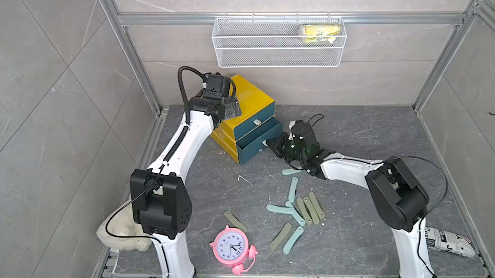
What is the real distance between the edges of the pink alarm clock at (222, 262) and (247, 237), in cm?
9.9
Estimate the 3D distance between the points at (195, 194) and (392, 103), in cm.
94.6
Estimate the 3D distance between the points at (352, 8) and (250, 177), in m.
0.688
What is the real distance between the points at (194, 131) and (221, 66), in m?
0.440
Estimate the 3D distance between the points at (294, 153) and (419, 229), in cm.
38.6
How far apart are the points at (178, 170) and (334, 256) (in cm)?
57.4
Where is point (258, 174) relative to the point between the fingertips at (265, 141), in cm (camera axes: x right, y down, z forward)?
-2.9, 12.5, 4.5
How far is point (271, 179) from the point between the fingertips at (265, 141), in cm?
14.5
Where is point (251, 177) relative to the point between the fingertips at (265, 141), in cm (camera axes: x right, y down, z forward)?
-5.2, 13.4, 3.8
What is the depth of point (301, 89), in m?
1.200
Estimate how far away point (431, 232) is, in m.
0.844
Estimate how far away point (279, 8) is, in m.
0.921
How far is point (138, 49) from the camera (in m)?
1.051
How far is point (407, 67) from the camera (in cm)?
111.5
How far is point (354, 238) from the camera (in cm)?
86.7
